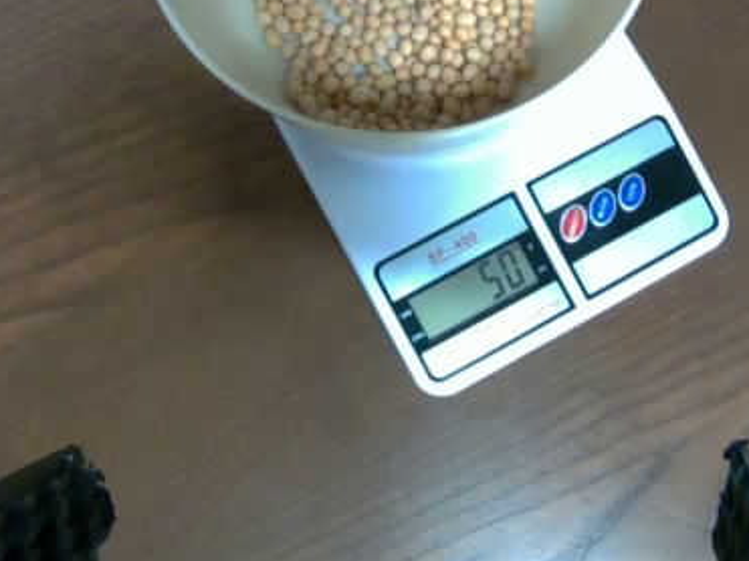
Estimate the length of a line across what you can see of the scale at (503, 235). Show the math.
True size ≈ 15.1 cm
Opposite edges: (354, 264), (665, 98)
Size in pixels = √((665 − 354)² + (264 − 98)²) = 353 px
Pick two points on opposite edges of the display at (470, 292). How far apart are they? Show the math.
True size ≈ 5.1 cm
Opposite edges: (418, 320), (527, 263)
Size in pixels = √((527 − 418)² + (320 − 263)²) = 123 px
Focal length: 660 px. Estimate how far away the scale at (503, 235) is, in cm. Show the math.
Depth = focal length × true size / size in pixels = 660 × 15.1 / 353 = 28.2 cm
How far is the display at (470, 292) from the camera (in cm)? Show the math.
Depth = focal length × true size / size in pixels = 660 × 5.1 / 123 = 27.4 cm
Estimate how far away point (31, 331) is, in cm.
28.6
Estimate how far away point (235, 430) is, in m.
0.28
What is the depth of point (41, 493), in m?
0.08
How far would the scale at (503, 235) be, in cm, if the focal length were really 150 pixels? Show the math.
Depth = focal length × true size / size in pixels = 150 × 15.1 / 353 = 6.4 cm
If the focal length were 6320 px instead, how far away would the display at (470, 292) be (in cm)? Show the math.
Depth = focal length × true size / size in pixels = 6320 × 5.1 / 123 = 262.0 cm
